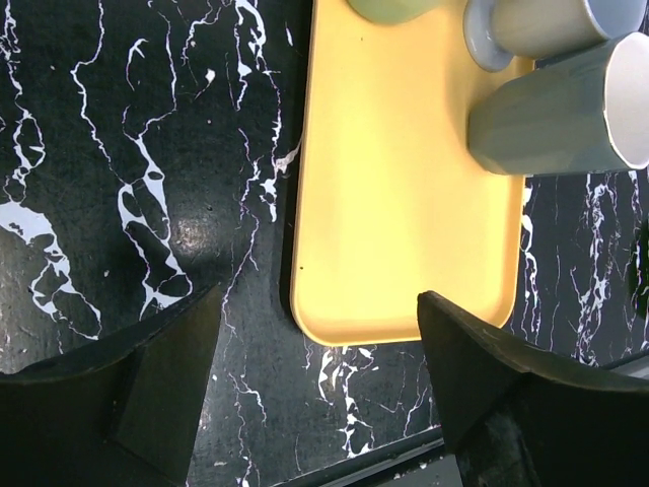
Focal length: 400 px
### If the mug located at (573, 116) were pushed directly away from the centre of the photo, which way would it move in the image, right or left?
right

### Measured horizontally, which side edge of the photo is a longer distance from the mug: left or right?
left

